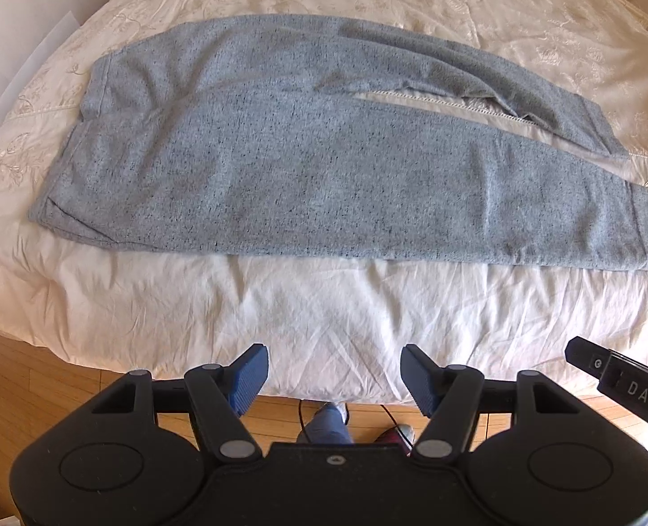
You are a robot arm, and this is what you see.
measured depth of the spot at pixel <376, 193> (m): 0.352
measured depth of the cream bedspread at <334, 313> (m): 0.323
measured depth of the spot at pixel <466, 109> (m): 0.377
measured depth of the spot at pixel <160, 33> (m): 0.437
measured depth of the spot at pixel <270, 23> (m): 0.433
measured depth of the spot at pixel <493, 228> (m): 0.341
